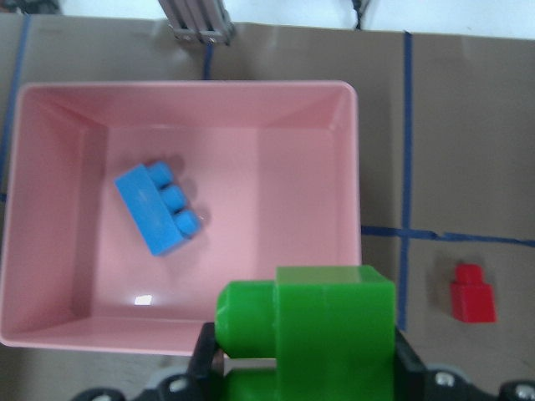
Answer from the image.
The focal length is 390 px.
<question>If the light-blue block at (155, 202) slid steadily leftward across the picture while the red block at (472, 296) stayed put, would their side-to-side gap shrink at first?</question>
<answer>no</answer>
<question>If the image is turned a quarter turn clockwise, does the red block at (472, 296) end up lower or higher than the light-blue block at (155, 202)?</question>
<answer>lower</answer>
